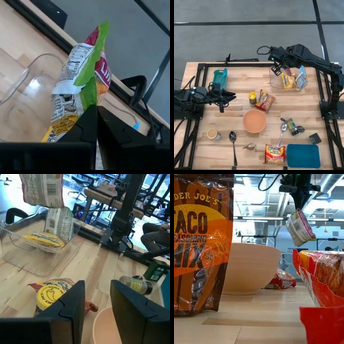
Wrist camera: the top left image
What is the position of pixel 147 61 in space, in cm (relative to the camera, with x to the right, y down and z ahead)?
(67.0, -25.0, 165.0)

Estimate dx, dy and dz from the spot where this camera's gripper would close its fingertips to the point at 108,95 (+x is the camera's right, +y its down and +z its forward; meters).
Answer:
(0.057, 0.011, 0.324)

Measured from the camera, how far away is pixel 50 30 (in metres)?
0.382

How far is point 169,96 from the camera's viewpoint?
5.580 ft

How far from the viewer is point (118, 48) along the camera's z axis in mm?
1531

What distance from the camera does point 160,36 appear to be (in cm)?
177.1

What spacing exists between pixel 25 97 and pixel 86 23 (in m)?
1.253

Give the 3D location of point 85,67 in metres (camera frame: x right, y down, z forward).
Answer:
(0.001, -0.013, 0.120)

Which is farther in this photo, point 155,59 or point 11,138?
point 155,59

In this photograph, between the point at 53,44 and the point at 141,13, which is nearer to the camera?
the point at 53,44

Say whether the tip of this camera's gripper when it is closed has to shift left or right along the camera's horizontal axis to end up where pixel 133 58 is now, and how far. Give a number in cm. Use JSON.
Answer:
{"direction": "right", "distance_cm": 48.8}

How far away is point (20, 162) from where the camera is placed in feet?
0.113

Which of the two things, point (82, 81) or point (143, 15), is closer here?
point (82, 81)

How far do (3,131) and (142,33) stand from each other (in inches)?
67.23

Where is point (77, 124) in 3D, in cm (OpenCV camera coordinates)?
(-0.4, 1.9, 7.3)

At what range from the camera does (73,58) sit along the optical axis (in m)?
0.127

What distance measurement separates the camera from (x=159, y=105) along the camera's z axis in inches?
64.35

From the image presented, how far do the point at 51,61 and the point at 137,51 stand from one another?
141.6cm

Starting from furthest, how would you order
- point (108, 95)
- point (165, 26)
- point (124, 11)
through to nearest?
point (165, 26) → point (124, 11) → point (108, 95)

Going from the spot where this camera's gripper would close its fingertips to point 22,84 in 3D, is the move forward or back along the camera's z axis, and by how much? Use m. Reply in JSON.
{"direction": "forward", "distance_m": 0.245}

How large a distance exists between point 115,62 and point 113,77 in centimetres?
109.6

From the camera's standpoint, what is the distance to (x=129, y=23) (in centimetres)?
162.7

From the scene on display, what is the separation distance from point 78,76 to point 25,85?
0.275 metres

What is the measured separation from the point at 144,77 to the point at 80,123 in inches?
15.96

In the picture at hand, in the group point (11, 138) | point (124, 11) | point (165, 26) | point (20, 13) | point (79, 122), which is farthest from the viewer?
point (165, 26)

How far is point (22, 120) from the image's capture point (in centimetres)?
34.4

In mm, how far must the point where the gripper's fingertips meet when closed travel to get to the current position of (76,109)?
15
